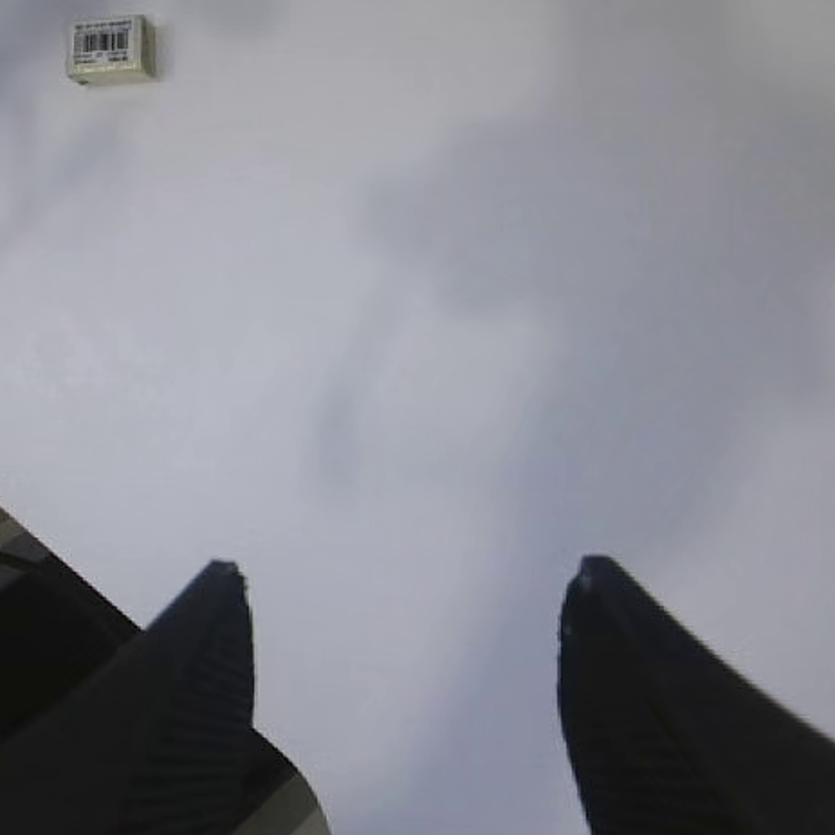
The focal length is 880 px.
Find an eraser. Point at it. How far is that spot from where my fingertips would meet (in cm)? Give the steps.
Where the fingertips would meet: pixel (400, 584), depth ≈ 12.1 cm
Eraser: pixel (110, 47), depth ≈ 34.7 cm
Forward = object depth − fingertip depth = 34.7 − 12.1 = 22.6 cm
Right of the fingertips ≈ -11.5 cm
Down from the fingertips ≈ -16.2 cm
Distance = √(forward² + right² + down²) = √(22.6² + (-11.5)² + (-16.2)²) = 30.1 cm
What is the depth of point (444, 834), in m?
0.33
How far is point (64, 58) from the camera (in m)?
0.36
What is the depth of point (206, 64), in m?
0.35
